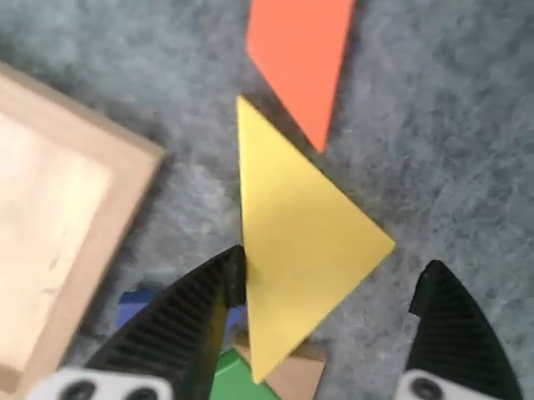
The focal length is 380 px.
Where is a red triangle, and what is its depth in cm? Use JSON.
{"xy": [295, 39], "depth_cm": 10.4}
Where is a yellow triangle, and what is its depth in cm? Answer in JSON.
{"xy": [312, 245], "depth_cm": 11.9}
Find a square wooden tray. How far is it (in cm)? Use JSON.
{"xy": [77, 172], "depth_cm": 11.9}
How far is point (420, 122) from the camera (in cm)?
11.9
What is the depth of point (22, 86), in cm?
10.5
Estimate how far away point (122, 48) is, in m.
0.110
